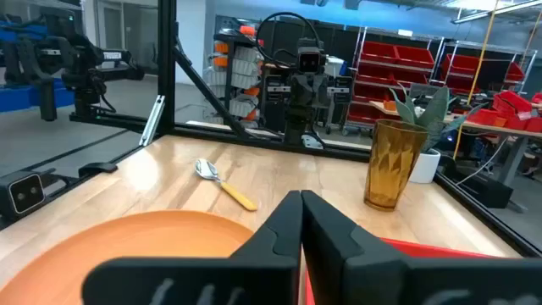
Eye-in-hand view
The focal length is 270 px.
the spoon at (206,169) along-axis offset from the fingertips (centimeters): 39
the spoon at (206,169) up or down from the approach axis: down
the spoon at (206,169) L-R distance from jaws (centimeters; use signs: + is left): 14
